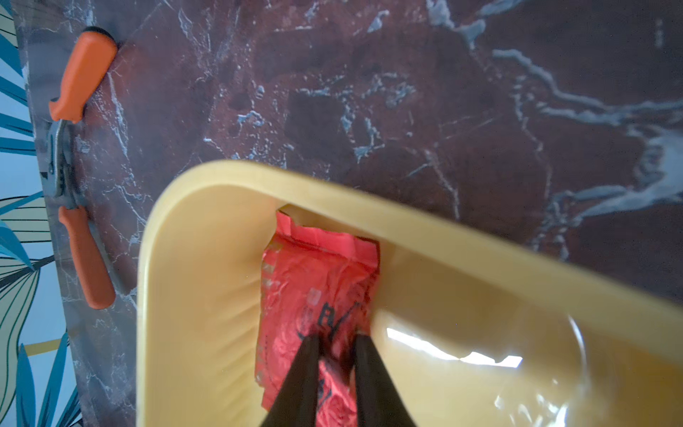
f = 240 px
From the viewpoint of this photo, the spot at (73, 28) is 0.219 m away.
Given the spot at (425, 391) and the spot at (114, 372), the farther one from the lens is the spot at (114, 372).
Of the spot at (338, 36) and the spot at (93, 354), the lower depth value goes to the spot at (338, 36).
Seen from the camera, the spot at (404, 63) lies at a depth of 0.098 m.
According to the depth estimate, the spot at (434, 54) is 0.093 m from the camera.
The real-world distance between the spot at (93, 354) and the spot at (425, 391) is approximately 0.416 m.
